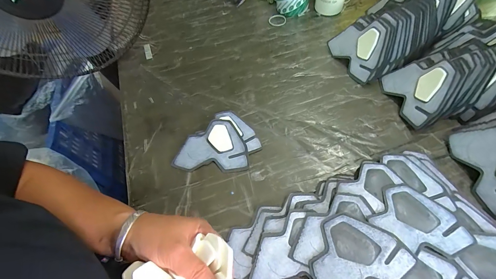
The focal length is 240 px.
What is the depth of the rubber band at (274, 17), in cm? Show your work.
Endpoints: (267, 20), (286, 20)
Actual size ≈ 4.7 cm
Size in the image = 286 - 267 = 19 px
Distance from the camera = focal length · actual size / size in the image = 240 · 4.7 / 19 = 59.4 cm
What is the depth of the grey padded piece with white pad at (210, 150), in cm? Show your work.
Endpoints: (172, 162), (248, 162)
Actual size ≈ 13.3 cm
Size in the image = 248 - 172 = 76 px
Distance from the camera = focal length · actual size / size in the image = 240 · 13.3 / 76 = 42.0 cm
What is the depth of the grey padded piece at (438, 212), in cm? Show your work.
Endpoints: (385, 190), (468, 246)
Actual size ≈ 12.9 cm
Size in the image = √((468 - 385)² + (246 - 190)²) = 100 px
Distance from the camera = focal length · actual size / size in the image = 240 · 12.9 / 100 = 31.0 cm
